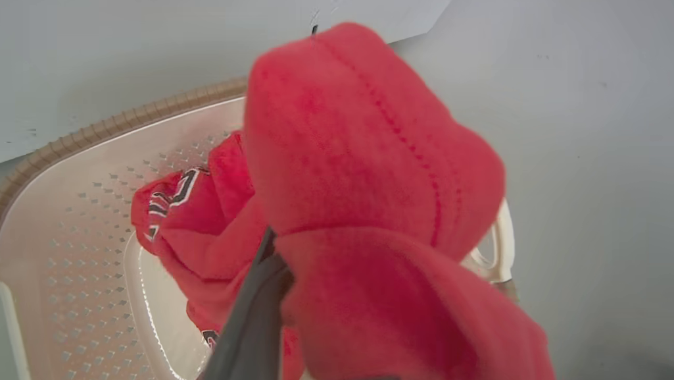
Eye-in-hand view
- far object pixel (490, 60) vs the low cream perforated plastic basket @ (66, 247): Pixel (490, 60)
